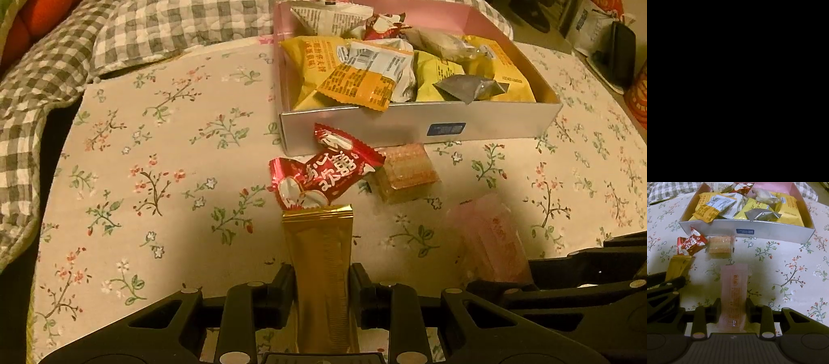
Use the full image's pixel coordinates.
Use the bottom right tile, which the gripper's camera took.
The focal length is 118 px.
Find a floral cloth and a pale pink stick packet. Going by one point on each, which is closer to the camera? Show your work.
Floral cloth: pixel (813, 269), depth ≈ 18.1 cm
Pale pink stick packet: pixel (734, 291), depth ≈ 13.4 cm
Comparison: 13.4 < 18.1
Closer to the camera: pale pink stick packet
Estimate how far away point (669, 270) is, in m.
0.176
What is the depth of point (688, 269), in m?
0.206
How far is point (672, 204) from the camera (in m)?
0.285
